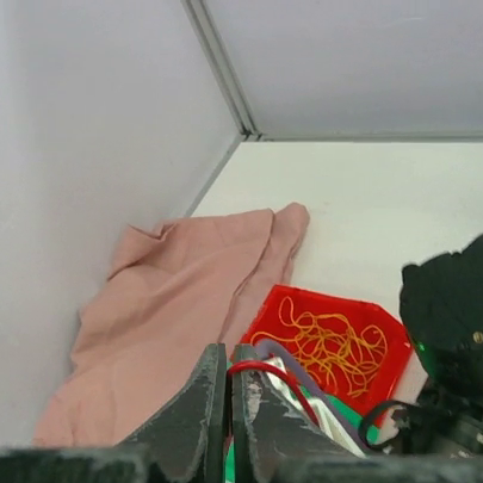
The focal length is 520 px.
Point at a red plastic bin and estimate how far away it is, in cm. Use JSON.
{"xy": [357, 388], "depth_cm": 59.5}
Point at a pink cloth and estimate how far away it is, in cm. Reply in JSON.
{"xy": [196, 273], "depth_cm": 80.2}
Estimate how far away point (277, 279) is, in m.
0.747
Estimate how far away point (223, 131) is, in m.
1.040
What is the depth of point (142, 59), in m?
0.841
